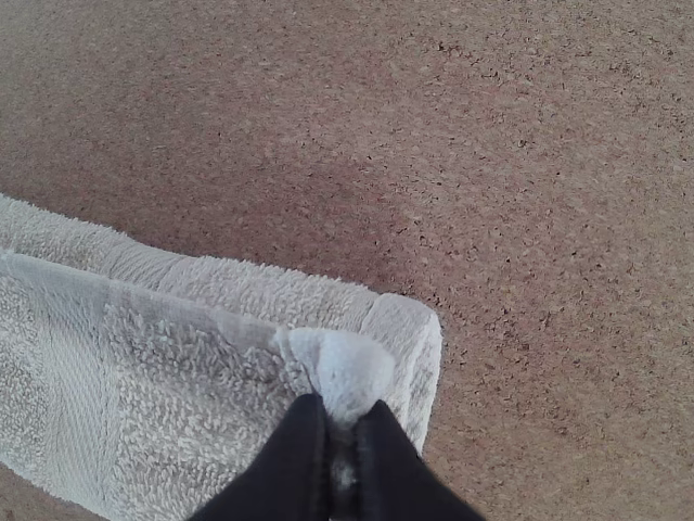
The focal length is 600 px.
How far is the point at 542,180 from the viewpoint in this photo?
148 millimetres

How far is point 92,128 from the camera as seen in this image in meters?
0.18

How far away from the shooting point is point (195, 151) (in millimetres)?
170

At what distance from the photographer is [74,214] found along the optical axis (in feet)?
0.59

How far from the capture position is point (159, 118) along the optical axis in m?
0.17

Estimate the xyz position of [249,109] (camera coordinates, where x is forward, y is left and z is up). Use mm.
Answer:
(167, 31, 48)

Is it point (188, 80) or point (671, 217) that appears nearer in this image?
point (671, 217)

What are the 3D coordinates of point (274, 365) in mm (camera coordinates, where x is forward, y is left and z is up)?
(108, 15, -17)

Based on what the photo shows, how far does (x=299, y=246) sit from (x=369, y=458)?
9.9 cm

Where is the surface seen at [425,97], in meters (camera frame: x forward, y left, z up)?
(0.156, -0.019, 0.048)

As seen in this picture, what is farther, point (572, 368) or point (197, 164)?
point (197, 164)

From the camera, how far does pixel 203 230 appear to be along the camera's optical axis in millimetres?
168

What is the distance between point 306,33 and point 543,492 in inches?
5.80

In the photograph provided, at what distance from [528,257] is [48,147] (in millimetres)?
164

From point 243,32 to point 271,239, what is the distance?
6.7 cm

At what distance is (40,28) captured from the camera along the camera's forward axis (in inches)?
7.51

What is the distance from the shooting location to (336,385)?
0.10 metres

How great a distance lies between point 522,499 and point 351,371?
0.08m

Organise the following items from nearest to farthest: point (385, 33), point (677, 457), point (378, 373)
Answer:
point (378, 373) → point (677, 457) → point (385, 33)

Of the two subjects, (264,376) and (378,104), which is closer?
(264,376)

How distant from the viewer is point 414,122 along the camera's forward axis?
156 millimetres

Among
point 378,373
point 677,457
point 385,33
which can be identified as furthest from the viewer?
point 385,33

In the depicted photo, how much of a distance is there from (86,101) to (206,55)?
49mm
